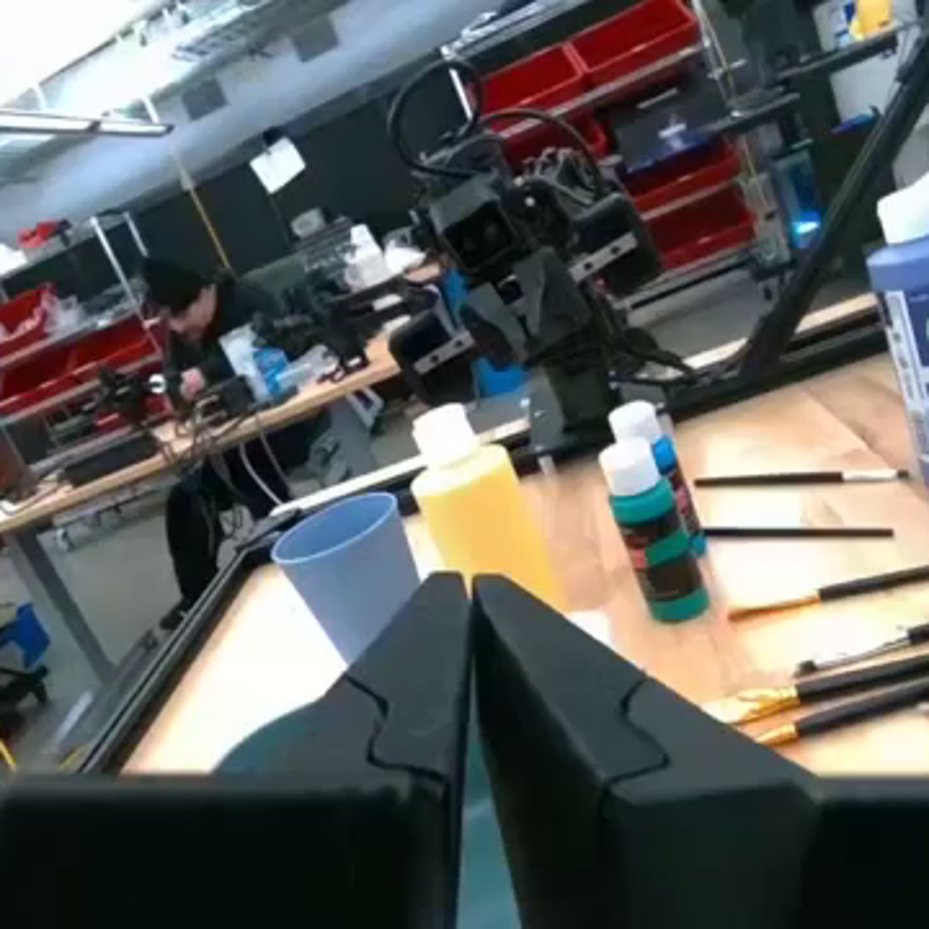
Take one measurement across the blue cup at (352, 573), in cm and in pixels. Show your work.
Physical size ≈ 6.9 cm
Edges: (308, 605), (405, 536)
Size in the image = √((405 − 308)² + (605 − 536)²) = 119 px
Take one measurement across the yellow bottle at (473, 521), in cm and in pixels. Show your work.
Physical size ≈ 4.7 cm
Edges: (435, 538), (525, 498)
Size in the image = √((525 − 435)² + (538 − 498)²) = 98 px
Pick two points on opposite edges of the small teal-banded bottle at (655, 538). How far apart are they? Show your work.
Physical size ≈ 10.2 cm
Edges: (623, 443), (683, 619)
Size in the image = √((683 − 623)² + (619 − 443)²) = 186 px
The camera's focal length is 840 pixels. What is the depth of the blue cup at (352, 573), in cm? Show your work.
Depth = focal length × physical size ÷ size in the image = 840 × 6.9 ÷ 119 = 48.7 cm
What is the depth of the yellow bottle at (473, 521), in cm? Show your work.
Depth = focal length × physical size ÷ size in the image = 840 × 4.7 ÷ 98 = 40.3 cm
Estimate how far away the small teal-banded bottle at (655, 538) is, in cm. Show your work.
Depth = focal length × physical size ÷ size in the image = 840 × 10.2 ÷ 186 = 46.1 cm
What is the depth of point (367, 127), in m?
4.585
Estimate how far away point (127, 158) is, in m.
4.747
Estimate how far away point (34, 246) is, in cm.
486.0
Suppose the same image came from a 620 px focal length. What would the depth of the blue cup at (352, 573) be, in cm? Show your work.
Depth = focal length × physical size ÷ size in the image = 620 × 6.9 ÷ 119 = 35.9 cm
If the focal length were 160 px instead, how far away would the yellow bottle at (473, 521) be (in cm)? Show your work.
Depth = focal length × physical size ÷ size in the image = 160 × 4.7 ÷ 98 = 7.7 cm
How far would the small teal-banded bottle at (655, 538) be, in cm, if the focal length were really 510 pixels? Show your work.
Depth = focal length × physical size ÷ size in the image = 510 × 10.2 ÷ 186 = 28.0 cm
